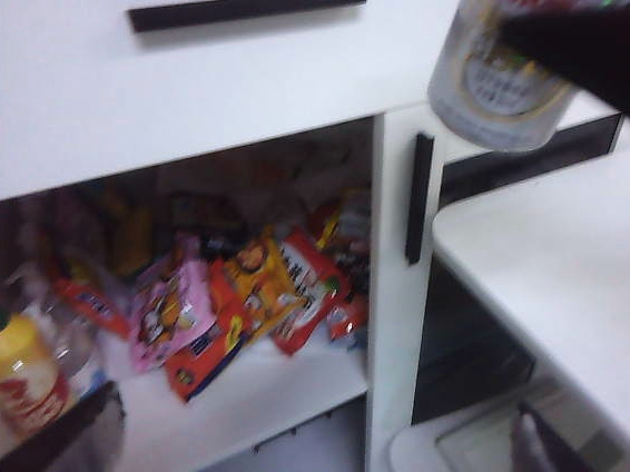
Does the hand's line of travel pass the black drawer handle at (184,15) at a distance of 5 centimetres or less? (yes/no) no
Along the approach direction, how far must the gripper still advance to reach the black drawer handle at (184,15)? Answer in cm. 23.9 centimetres
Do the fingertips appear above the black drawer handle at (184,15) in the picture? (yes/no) no
